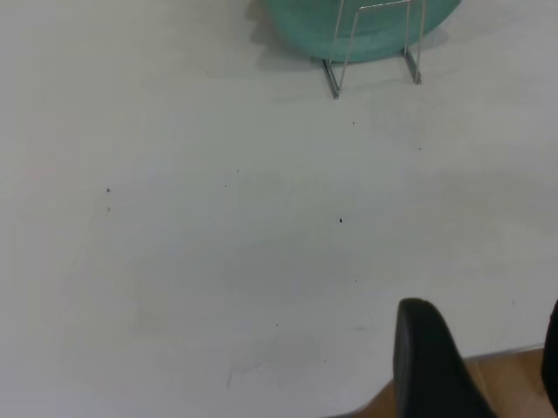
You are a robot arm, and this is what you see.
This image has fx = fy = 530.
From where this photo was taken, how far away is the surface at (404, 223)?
37.7 centimetres

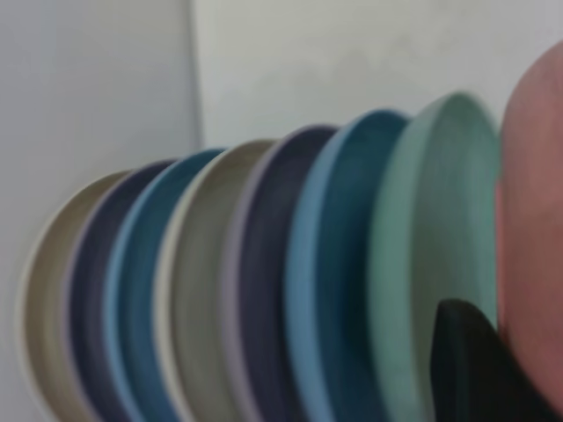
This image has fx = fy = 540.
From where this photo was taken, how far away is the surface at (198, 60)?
64.0 centimetres

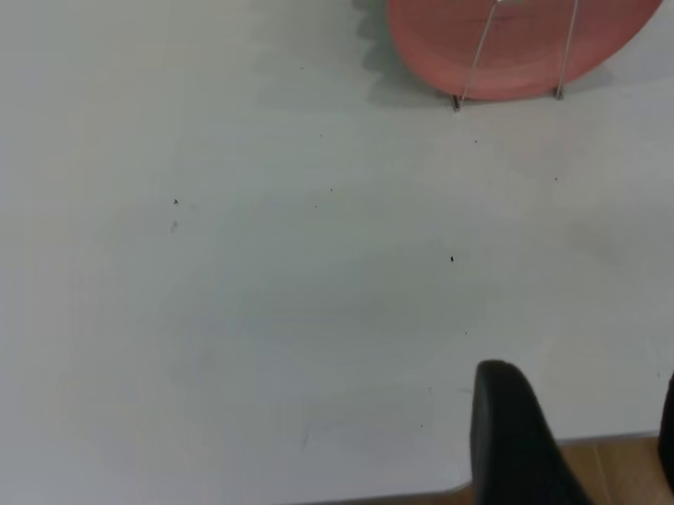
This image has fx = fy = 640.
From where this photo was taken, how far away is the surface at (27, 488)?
35.8 centimetres

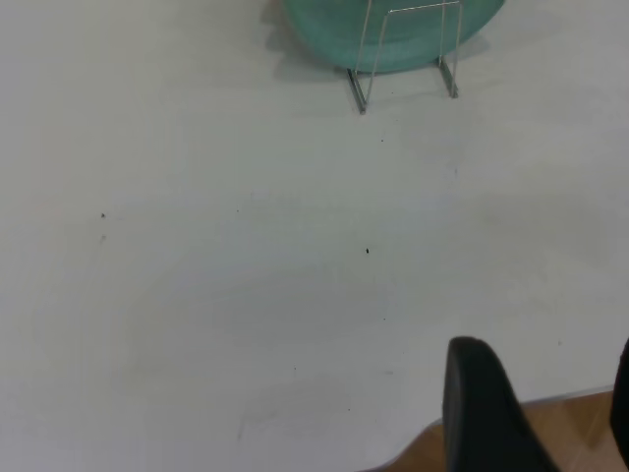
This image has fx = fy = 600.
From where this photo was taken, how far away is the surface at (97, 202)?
42.2 centimetres

